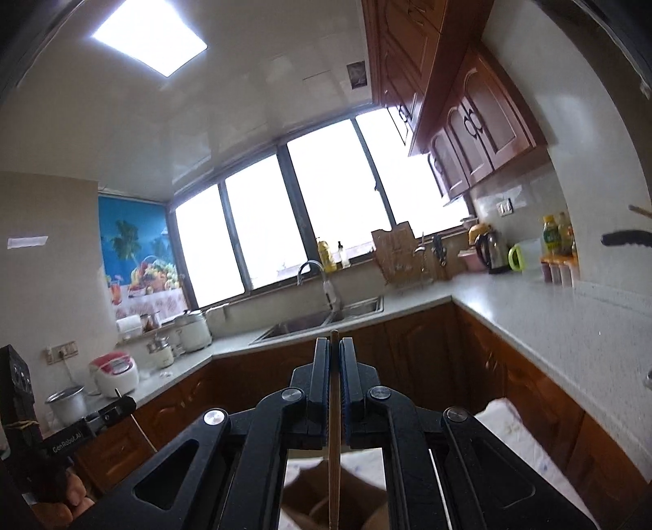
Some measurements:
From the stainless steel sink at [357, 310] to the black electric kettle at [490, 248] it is 86.9 cm.
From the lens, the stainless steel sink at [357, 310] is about 152.9 cm away.
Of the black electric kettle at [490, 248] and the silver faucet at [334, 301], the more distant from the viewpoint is the silver faucet.
